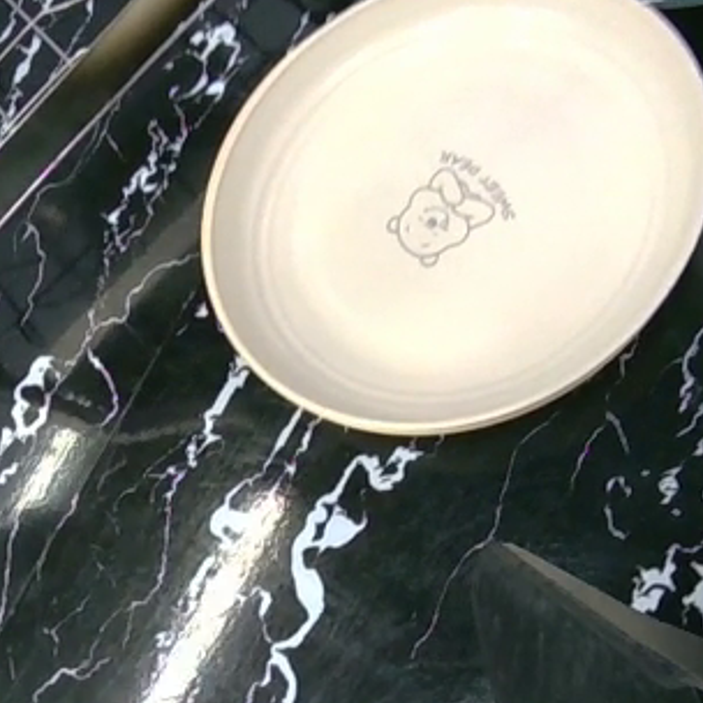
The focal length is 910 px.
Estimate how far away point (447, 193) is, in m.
0.375
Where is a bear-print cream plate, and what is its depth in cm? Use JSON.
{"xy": [463, 183], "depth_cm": 37.3}
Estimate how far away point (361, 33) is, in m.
0.393
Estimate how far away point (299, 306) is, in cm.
39.1
